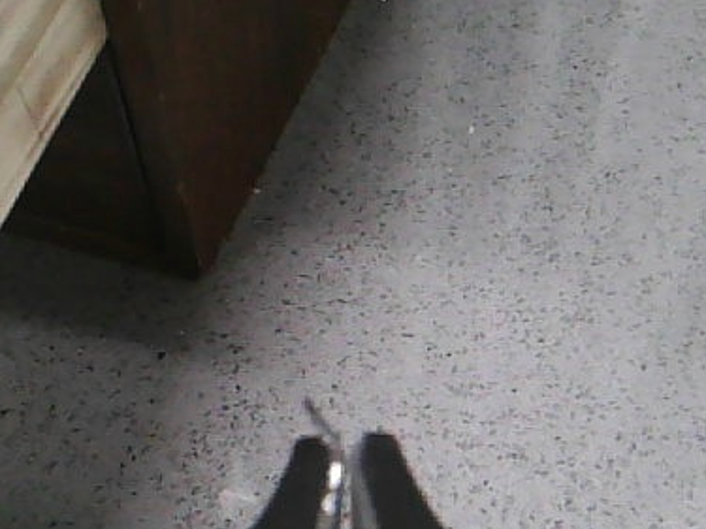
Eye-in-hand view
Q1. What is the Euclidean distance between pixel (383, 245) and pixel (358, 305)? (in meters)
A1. The distance is about 0.03 m.

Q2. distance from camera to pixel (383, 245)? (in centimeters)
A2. Pixel (383, 245) sits about 35 cm away.

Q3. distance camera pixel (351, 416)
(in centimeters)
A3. It's about 31 cm away.

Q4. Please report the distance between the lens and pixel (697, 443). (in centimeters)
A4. 30 cm, roughly.

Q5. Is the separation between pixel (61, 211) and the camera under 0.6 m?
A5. yes

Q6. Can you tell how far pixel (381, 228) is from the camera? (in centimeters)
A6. The depth is 36 cm.

